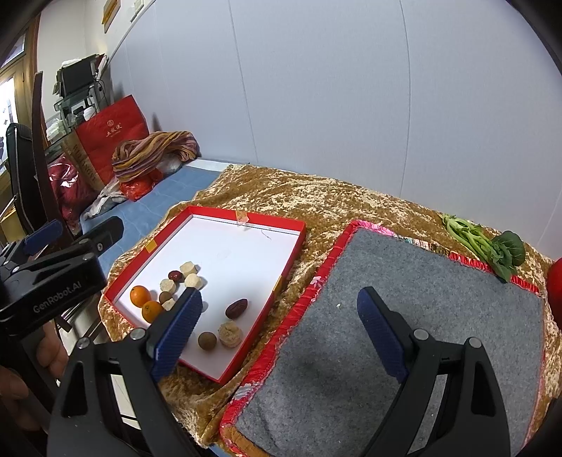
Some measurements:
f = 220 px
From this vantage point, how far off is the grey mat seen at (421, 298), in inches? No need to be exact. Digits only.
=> 9
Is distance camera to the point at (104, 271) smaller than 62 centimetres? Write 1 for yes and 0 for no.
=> 1
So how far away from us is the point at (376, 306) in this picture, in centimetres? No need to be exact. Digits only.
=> 9
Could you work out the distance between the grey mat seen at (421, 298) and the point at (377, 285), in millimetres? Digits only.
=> 67
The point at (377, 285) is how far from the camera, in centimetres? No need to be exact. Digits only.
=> 25
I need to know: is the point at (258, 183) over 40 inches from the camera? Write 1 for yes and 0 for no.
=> 0
